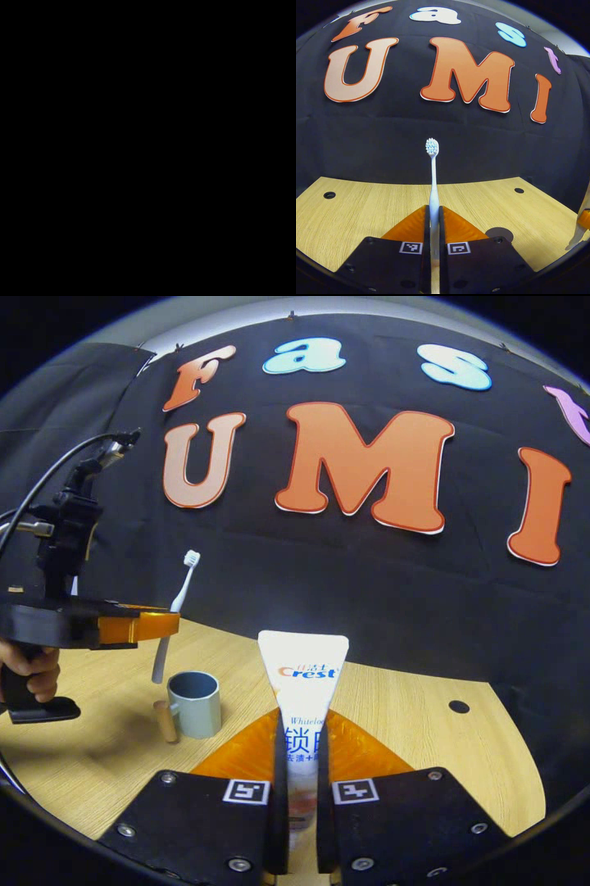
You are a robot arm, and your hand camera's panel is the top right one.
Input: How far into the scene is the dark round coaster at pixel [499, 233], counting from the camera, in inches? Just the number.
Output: 12.0
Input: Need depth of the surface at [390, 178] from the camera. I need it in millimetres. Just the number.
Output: 522
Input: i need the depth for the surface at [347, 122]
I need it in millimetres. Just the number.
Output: 392
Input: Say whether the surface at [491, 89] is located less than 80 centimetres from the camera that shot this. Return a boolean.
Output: True
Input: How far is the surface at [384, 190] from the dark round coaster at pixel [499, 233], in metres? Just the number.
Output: 0.477
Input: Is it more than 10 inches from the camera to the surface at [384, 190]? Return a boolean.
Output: True
